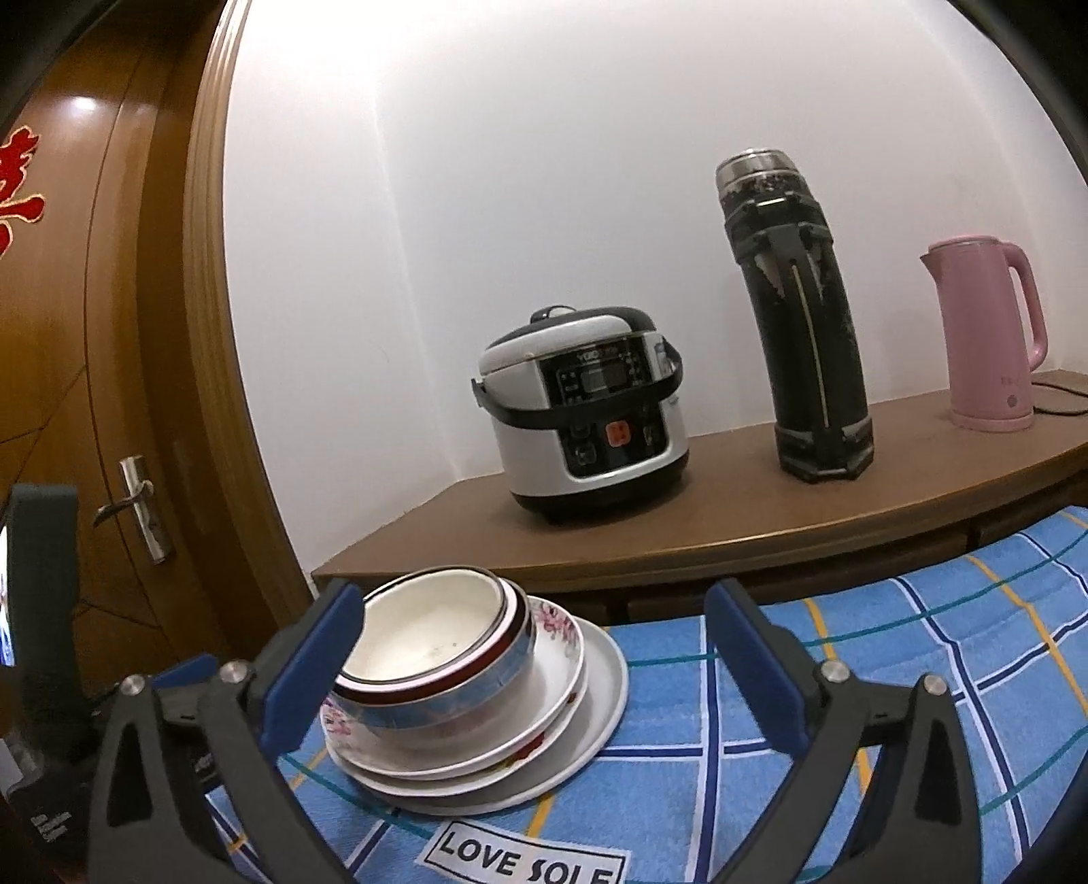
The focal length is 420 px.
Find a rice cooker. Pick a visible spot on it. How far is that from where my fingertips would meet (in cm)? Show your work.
Where the fingertips would meet: at (534, 580), depth ≈ 12.9 cm
Rice cooker: at (576, 391), depth ≈ 37.1 cm
Ahead = object depth - fingertip depth = 37.1 - 12.9 = 24.2 cm
Right of the fingertips ≈ 4.0 cm
Down from the fingertips ≈ -10.3 cm
Total distance = √(ahead² + right² + down²) = √(24.2² + 4.0² + (-10.3)²) = 26.6 cm
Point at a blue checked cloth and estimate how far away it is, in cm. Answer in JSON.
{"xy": [685, 774], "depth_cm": 15.1}
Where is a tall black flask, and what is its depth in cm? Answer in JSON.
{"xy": [780, 237], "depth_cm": 27.5}
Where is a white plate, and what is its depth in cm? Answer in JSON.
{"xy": [602, 707], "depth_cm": 21.5}
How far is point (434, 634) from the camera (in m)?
0.25
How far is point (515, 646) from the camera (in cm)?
18.6
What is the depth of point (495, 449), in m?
0.78
